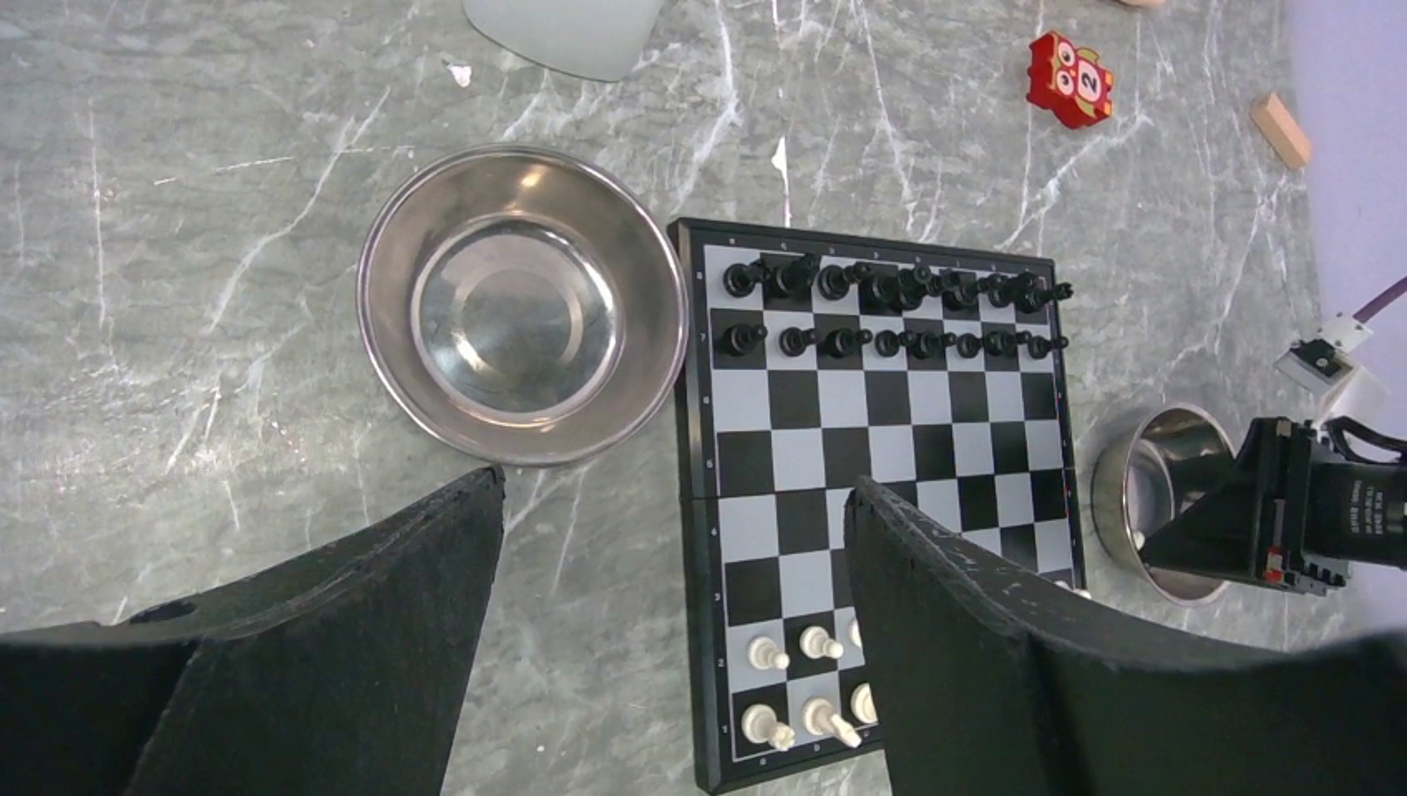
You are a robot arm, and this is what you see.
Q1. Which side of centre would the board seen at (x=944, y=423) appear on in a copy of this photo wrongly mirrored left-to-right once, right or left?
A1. left

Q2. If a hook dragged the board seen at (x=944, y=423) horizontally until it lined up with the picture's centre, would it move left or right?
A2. left

